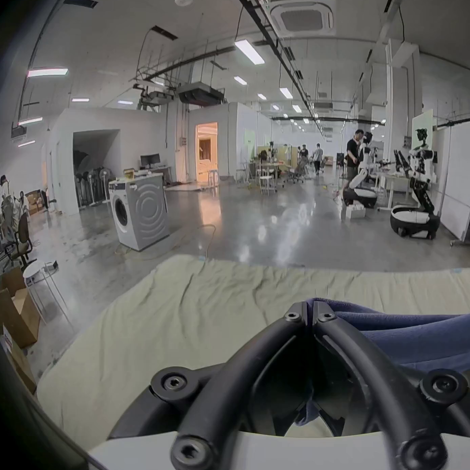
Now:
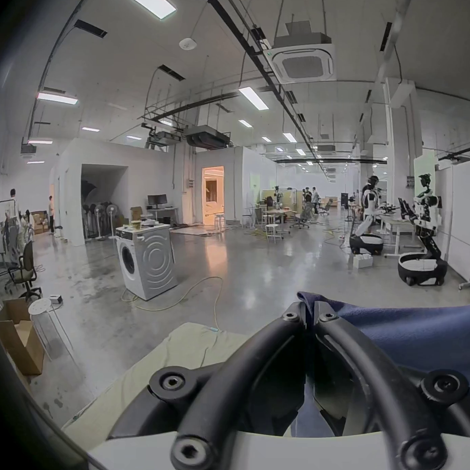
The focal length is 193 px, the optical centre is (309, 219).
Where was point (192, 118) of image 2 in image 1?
[185, 75]
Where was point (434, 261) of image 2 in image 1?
[426, 215]
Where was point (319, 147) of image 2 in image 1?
[316, 105]
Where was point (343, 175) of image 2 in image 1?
[339, 135]
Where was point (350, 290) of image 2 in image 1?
[343, 239]
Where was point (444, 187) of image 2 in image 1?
[441, 147]
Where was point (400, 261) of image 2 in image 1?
[393, 213]
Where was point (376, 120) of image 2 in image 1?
[376, 81]
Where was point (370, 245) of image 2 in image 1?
[363, 197]
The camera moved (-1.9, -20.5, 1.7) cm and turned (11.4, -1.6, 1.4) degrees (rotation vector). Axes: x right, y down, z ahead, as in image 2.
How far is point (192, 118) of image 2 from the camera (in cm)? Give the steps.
Match in image 1: (185, 75)
Lens distortion: too large to triangulate
Depth by eye ≈ 567.0 cm
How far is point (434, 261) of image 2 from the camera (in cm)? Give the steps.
Match in image 1: (426, 215)
Lens distortion: too large to triangulate
Depth by eye ≈ 227.3 cm
